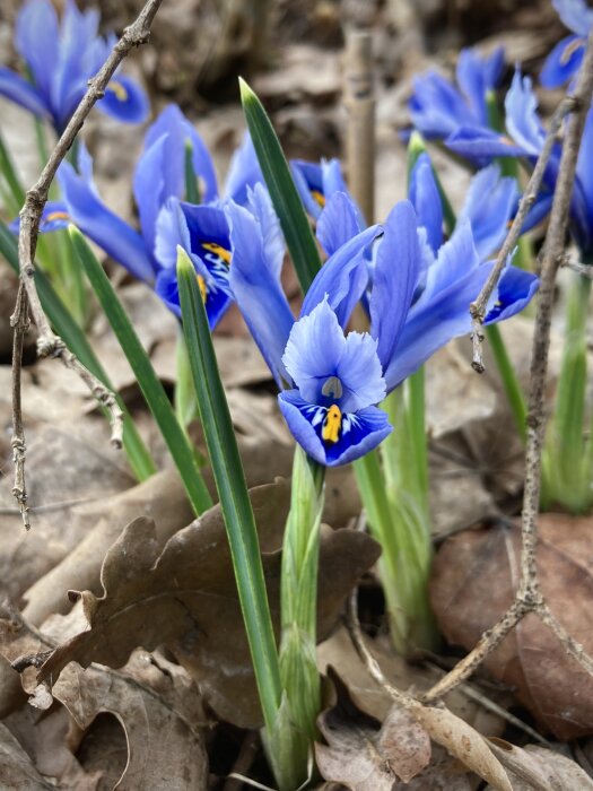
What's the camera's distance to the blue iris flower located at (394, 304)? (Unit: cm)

29.2 cm

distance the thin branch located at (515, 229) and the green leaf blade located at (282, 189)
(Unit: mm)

57 mm

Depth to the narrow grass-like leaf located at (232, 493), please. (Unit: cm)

29.3 cm

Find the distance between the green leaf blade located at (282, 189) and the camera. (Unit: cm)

31.1 cm

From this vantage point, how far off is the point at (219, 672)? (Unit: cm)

33.4 cm

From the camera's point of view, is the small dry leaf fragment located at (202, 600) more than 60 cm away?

no

